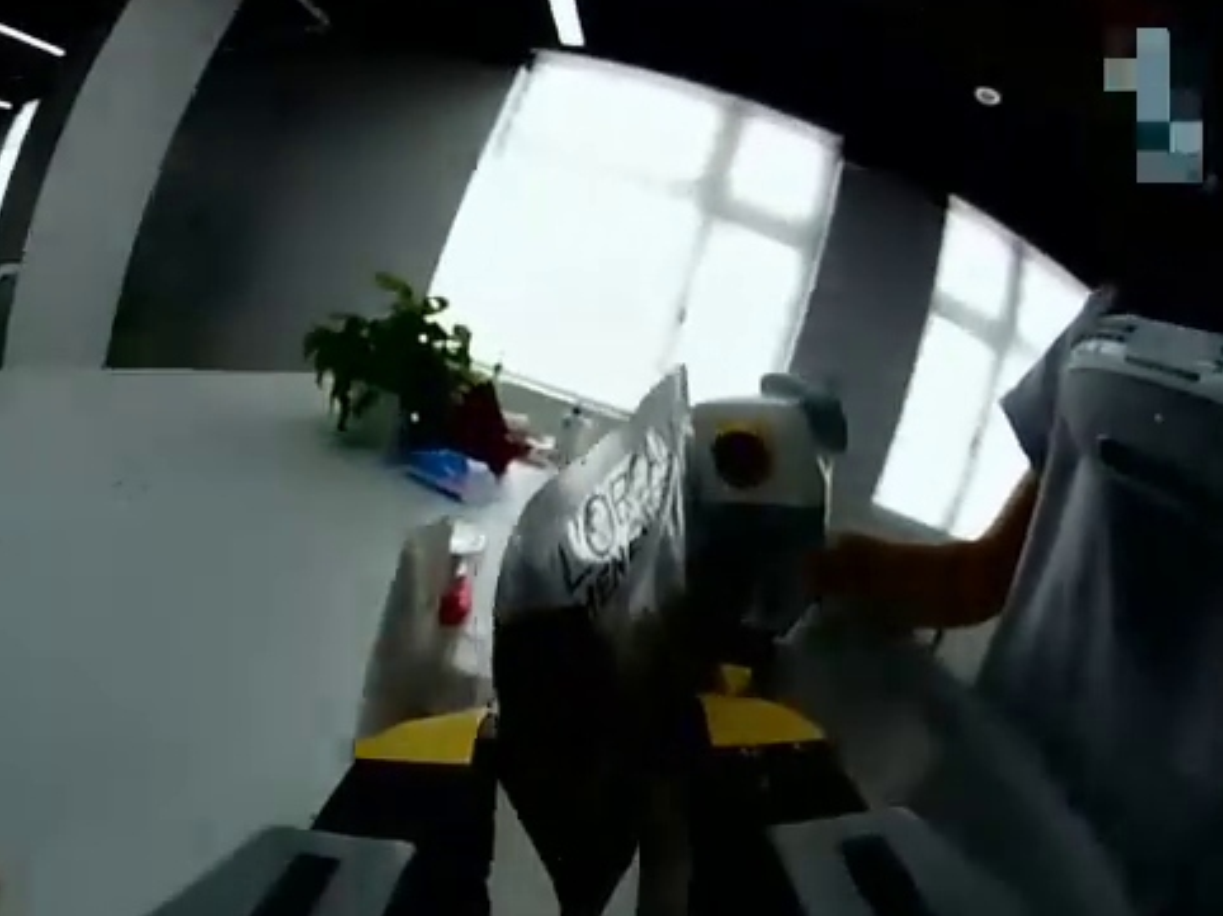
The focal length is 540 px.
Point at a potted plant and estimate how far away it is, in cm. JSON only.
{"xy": [397, 366], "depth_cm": 101.3}
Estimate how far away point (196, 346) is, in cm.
257.2
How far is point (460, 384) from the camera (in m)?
1.084
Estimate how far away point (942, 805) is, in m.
0.176
